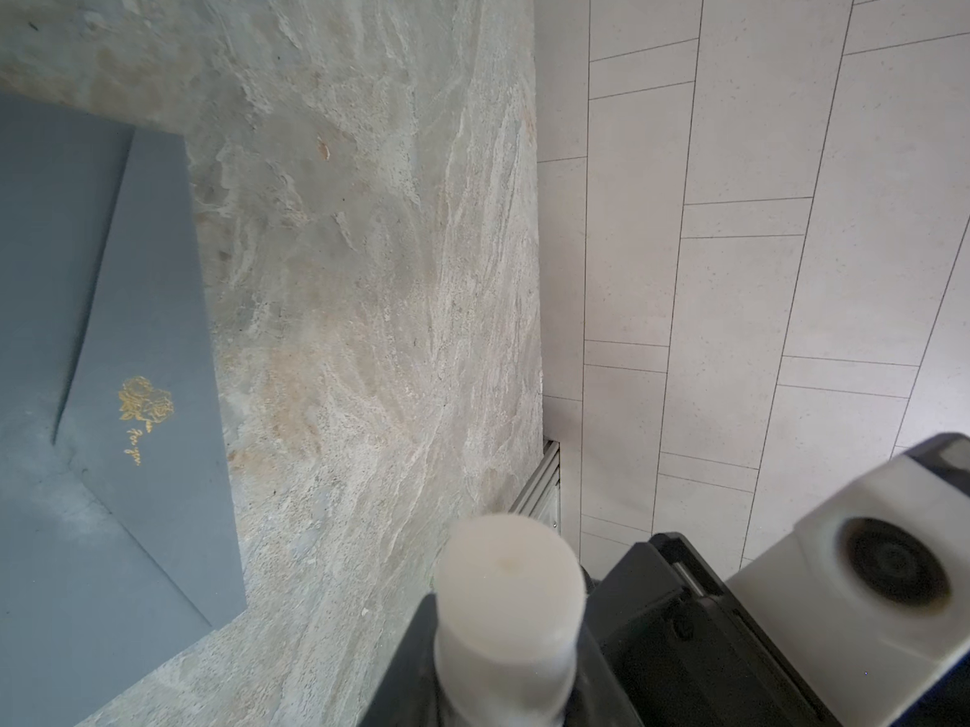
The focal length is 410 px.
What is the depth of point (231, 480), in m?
0.216
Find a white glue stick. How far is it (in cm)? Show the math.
Position in the image: (509, 602)
Edges: (437, 620), (583, 620)
Size in the image = 583 - 437 = 146 px
Real size ≈ 2.1 cm
Depth = focal length · real size / size in the image = 410 · 2.1 / 146 = 5.9 cm
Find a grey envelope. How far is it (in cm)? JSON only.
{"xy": [42, 369], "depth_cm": 14.7}
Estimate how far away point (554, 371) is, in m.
0.687
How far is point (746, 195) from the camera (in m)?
0.489
